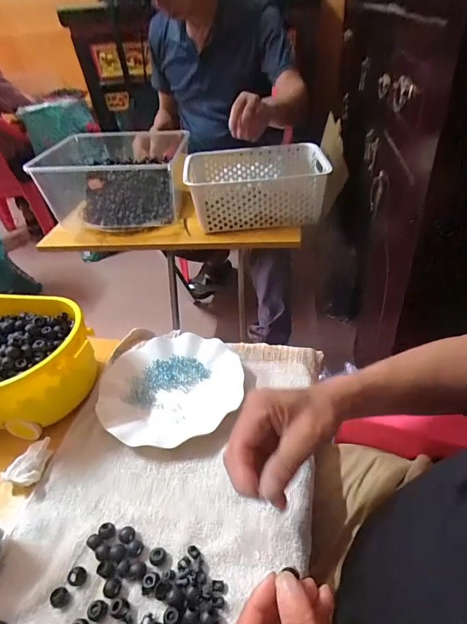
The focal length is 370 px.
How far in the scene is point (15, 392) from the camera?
420 millimetres

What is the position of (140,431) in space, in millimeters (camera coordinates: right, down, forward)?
(-109, 145, 438)

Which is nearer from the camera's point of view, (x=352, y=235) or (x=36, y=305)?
(x=36, y=305)

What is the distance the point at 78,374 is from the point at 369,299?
71.6cm

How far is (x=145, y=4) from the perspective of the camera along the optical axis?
1034 millimetres

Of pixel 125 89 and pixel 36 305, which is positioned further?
pixel 125 89

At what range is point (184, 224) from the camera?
0.90m

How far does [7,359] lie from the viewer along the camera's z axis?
0.45 meters

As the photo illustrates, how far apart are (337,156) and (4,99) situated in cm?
134.4

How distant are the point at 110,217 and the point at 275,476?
2.692 feet

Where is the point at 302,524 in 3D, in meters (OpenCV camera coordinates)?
(0.068, 0.211, 0.340)

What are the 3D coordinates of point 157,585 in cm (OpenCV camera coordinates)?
(-6.7, 24.2, 30.7)

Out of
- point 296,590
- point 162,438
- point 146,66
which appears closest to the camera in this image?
point 296,590

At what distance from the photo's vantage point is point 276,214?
854mm

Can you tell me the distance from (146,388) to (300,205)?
546mm

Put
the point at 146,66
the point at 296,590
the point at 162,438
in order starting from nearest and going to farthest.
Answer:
the point at 296,590 → the point at 162,438 → the point at 146,66

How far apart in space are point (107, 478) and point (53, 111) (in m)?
1.58

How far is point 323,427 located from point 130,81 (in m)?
1.80

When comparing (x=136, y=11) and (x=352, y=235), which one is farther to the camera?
(x=136, y=11)

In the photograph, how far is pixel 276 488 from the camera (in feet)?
0.90

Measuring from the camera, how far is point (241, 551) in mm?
327

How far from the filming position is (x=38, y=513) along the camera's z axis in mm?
385

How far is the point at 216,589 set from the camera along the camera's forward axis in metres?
0.30
